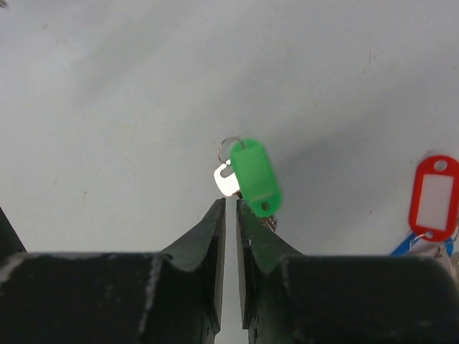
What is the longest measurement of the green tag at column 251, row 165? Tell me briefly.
The physical length of the green tag at column 251, row 165 comes to roughly 48 millimeters.
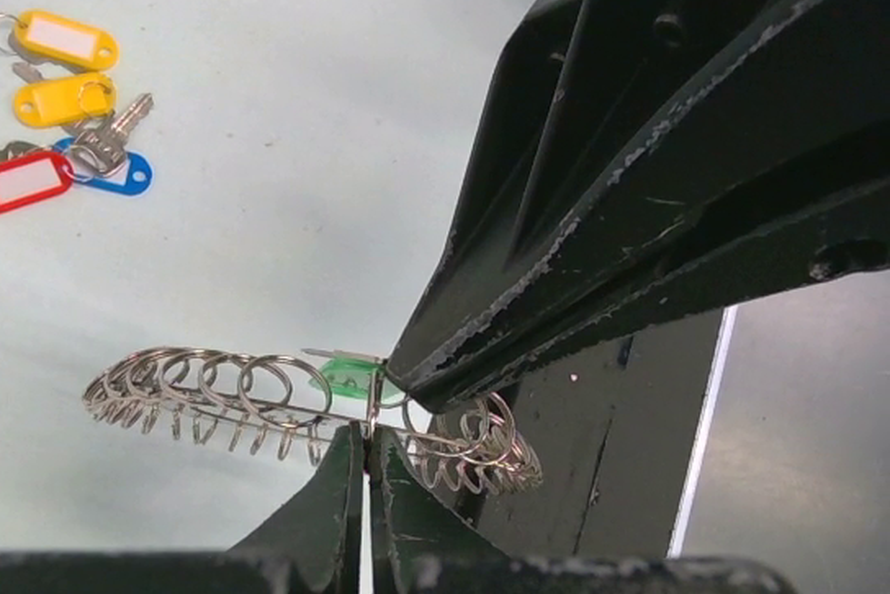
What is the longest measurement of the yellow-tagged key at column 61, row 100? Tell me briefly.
The physical length of the yellow-tagged key at column 61, row 100 comes to roughly 47 millimeters.
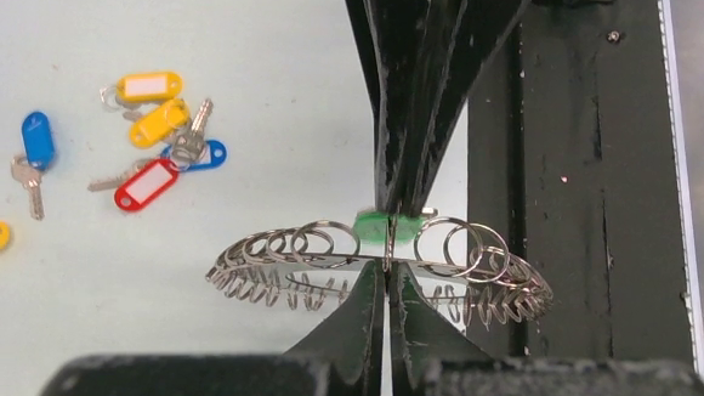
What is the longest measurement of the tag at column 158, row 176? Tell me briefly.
The physical length of the tag at column 158, row 176 comes to roughly 48 millimeters.
